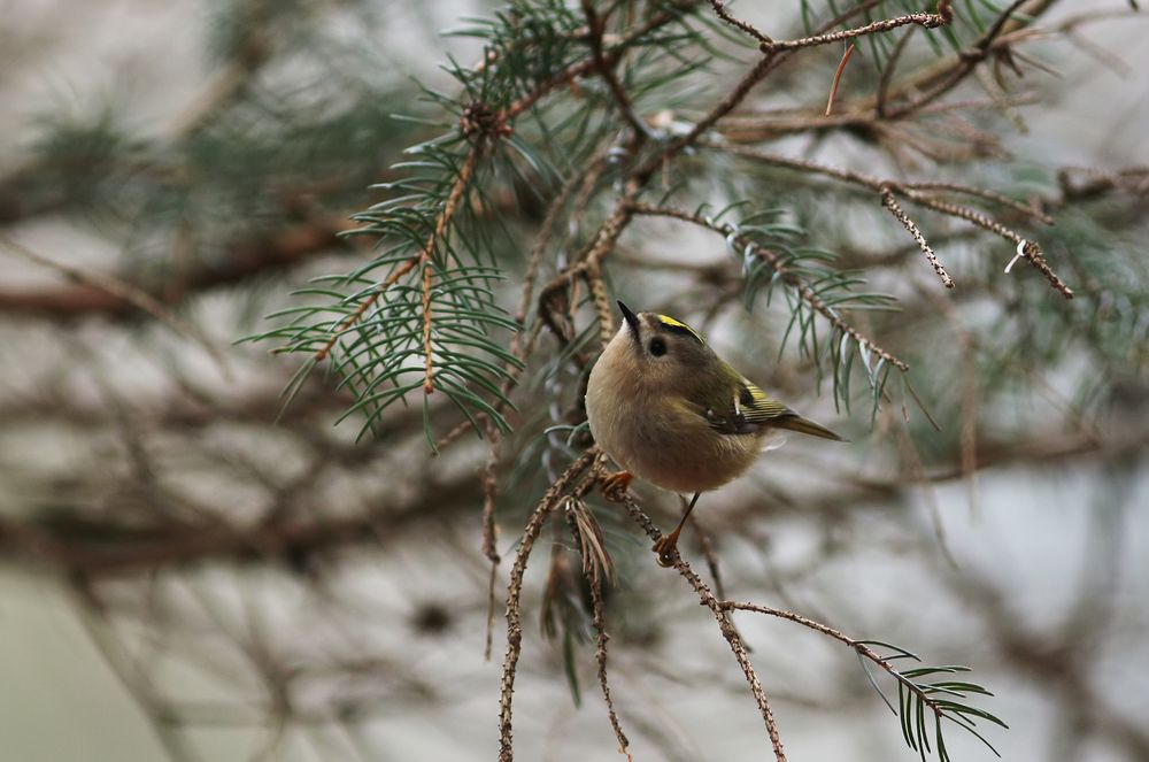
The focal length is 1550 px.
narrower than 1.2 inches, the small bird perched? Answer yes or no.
no
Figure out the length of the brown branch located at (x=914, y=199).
4.4 inches
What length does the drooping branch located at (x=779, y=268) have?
3.7 inches
